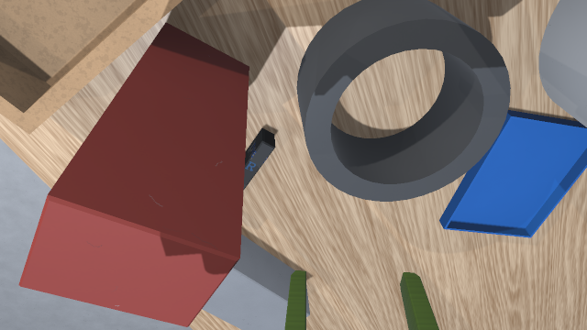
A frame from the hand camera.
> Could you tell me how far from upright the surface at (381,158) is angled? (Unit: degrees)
0°.
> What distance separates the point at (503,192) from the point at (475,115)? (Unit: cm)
11.9 cm.
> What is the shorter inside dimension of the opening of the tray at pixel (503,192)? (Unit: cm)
7.4 cm.
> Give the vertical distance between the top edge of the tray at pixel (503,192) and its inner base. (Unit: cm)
0.8 cm.
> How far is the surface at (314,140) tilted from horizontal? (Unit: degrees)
0°.
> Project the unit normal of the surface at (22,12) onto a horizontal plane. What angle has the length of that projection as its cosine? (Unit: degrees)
90°.
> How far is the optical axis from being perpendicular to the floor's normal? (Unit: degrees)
54°.
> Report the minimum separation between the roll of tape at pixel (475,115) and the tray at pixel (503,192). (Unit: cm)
3.4 cm.
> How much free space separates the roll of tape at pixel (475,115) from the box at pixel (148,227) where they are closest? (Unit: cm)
2.8 cm.
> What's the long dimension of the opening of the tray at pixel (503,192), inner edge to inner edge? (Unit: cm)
9.6 cm.
